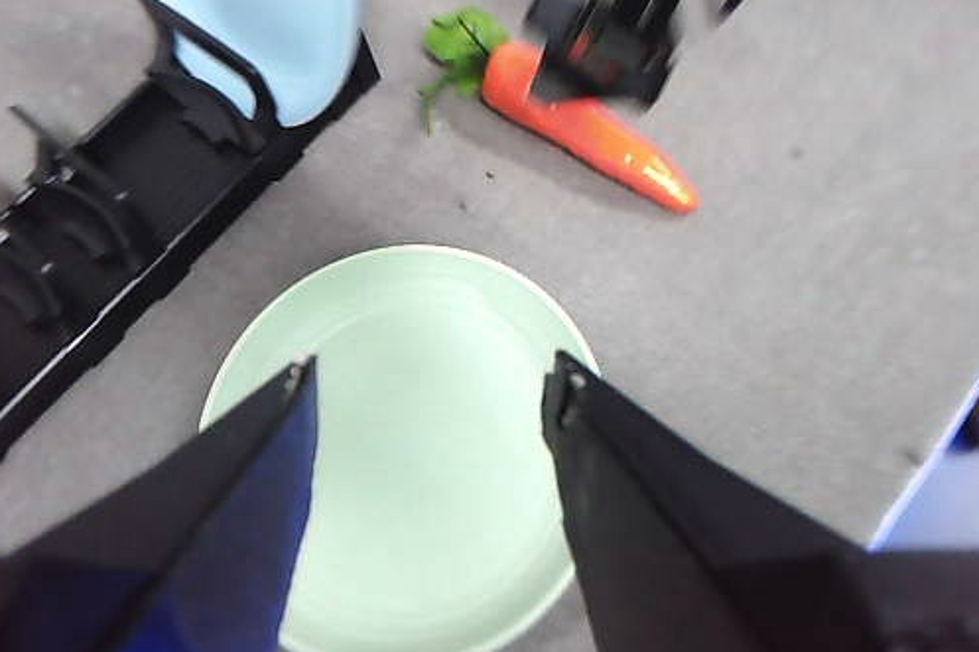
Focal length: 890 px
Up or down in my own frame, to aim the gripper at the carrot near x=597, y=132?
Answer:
Down
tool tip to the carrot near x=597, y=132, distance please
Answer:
36.4 cm
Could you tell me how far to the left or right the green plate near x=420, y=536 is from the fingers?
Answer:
Left: 0.6 cm
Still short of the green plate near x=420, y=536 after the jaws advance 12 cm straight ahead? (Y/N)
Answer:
Y
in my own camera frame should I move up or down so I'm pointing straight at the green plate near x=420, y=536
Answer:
Down
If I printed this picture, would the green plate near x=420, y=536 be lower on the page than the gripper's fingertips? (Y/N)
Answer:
Y
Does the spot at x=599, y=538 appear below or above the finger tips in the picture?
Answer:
Below
